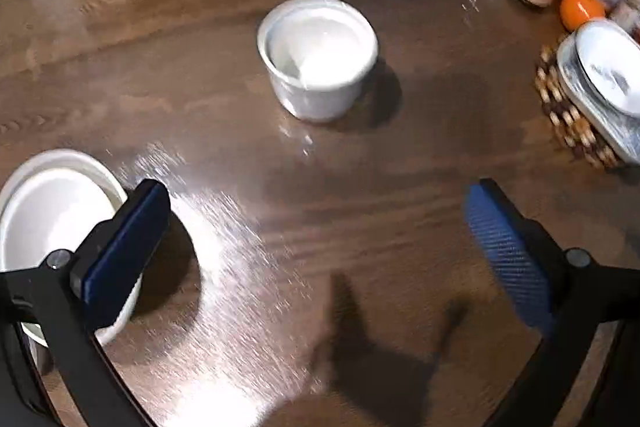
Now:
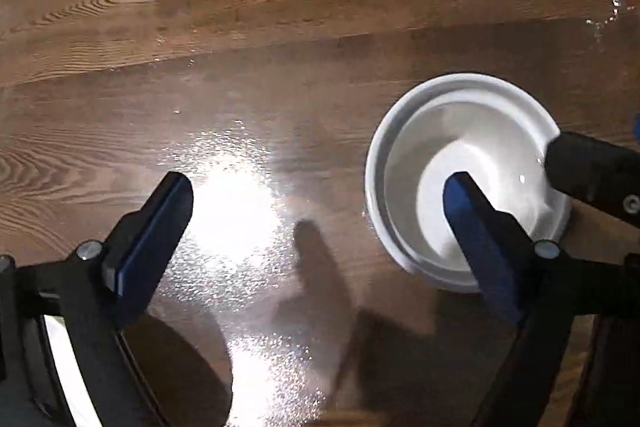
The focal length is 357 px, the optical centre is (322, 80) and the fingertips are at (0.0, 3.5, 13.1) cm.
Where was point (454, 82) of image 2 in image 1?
[307, 5]
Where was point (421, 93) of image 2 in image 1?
[288, 10]
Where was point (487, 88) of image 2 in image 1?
[331, 7]
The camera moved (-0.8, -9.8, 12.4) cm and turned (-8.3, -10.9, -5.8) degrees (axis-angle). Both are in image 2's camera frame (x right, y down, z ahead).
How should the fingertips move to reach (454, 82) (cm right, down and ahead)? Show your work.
Match in image 1: (307, 5)
Lens distortion: small
Without the rotation = (307, 5) rotated by (8.3, 10.9, 5.8) degrees = (387, -50)
Shift in y = -50 - 82 = -132 px
Pixels from centre = -50 - 80 = -130 px
Depth = (focal length × move down - pixels from centre × move ahead) / shift = (357 × (-9.8) - (-130) × 12.4) / (-132) = (-3498.6 - (-1612)) / (-132) = -1886.6 / (-132) = 14.3 cm
Right of the camera ≈ 5.6 cm
Down from the camera ≈ 0.1 cm
From the fingertips = (right, down, depth) - fingertips = (5.6, 0.1, 14.3) - (0.0, 3.5, 13.1) = (5.6, -3.4, 1.2) cm
Between the fingers? no
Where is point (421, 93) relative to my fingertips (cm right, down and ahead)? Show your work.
Match in image 1: (288, 10)
Lens distortion: small
Without the rotation = (288, 10) rotated by (8.3, 10.9, 5.8) degrees = (366, -46)
Shift in y = -46 - 93 = -139 px
Pixels from centre = -46 - 80 = -126 px
Depth = (focal length × move down - pixels from centre × move ahead) / shift = (357 × (-9.8) - (-126) × 12.4) / (-139) = (-3498.6 - (-1562.4)) / (-139) = -1936.2 / (-139) = 13.9 cm
Right of the camera = (x - centre x) × depth / focal length = (421 - 322) × 13.9 / 357 = 3.9 cm
Down from the camera = (y - centre y) × depth / focal length = (93 - 80) × 13.9 / 357 = 0.5 cm
From the fingertips = (right, down, depth) - fingertips = (3.9, 0.5, 13.9) - (0.0, 3.5, 13.1) = (3.9, -3.0, 0.8) cm
Between the fingers? no
